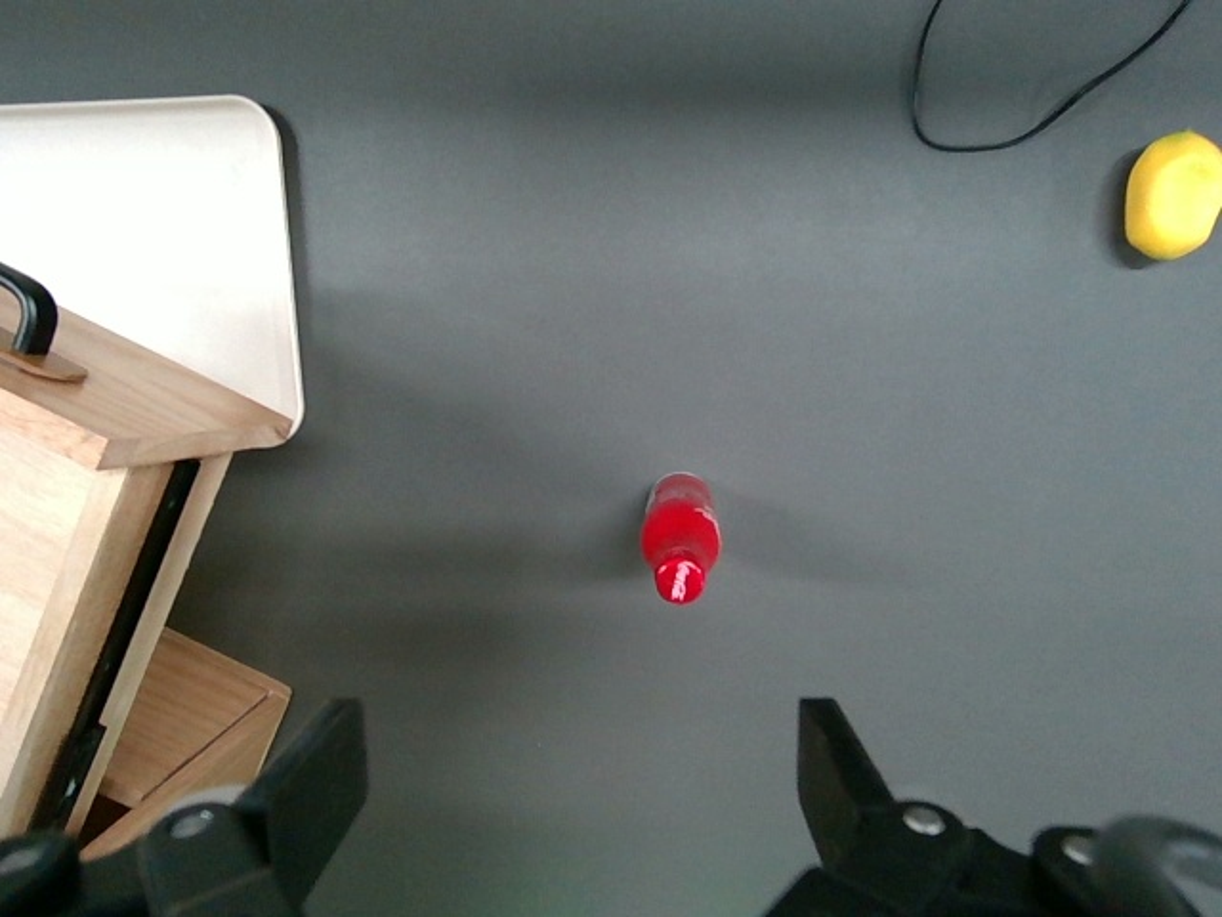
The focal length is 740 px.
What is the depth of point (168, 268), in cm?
58.6
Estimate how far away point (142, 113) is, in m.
0.57
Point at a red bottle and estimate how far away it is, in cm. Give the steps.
Pixel: (680, 535)
Edge pixels: (642, 537), (720, 537)
Span in pixels = 720 - 642 = 78 px
Real span ≈ 4.9 cm
Depth = focal length · real span / span in pixels = 740 · 4.9 / 78 = 46.5 cm
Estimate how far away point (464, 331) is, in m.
0.58
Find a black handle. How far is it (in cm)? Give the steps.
Pixel: (41, 316)
Edge pixels: (24, 273), (39, 354)
Span in pixels = √((39 - 24)² + (354 - 273)²) = 82 px
Real span ≈ 3.6 cm
Depth = focal length · real span / span in pixels = 740 · 3.6 / 82 = 32.5 cm
